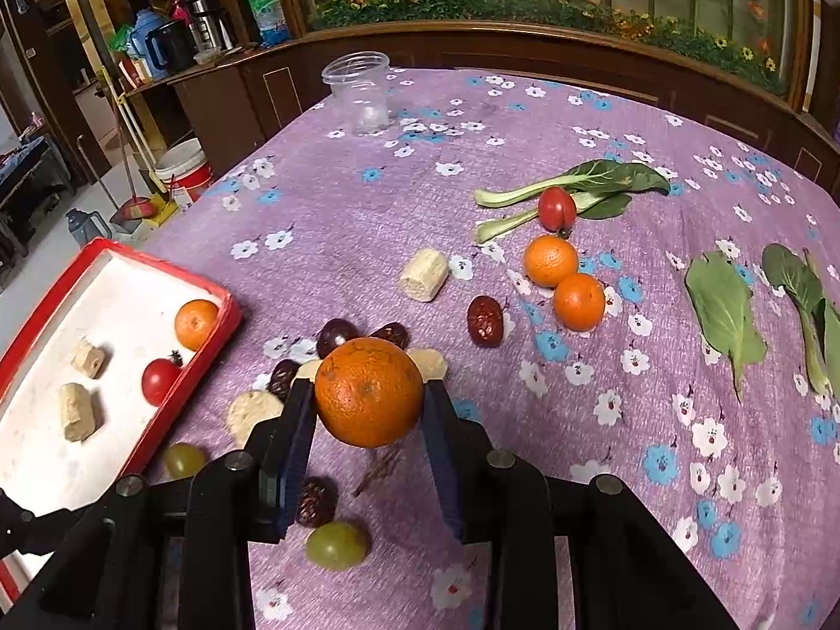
Input: Seen from the camera, is the motion left or right when the hand shifts sideways from where the large orange at pixel (367, 384) is to where the red tomato at pixel (556, 208) is?
Output: right
Input: If the large orange at pixel (367, 384) were perfectly sharp in this shot, would any blur on the red tomato at pixel (556, 208) come from it being in front of the focus or behind the focus?
Output: behind the focus
Input: Rebuilding this photo as paper cutout layers, should the red tomato at pixel (556, 208) be placed behind the large orange at pixel (367, 384)?
Output: yes
Input: If the robot pushed the red tomato at pixel (556, 208) sideways toward the large orange at pixel (367, 384), would it push to the right or left, as seen by the camera?
Output: left
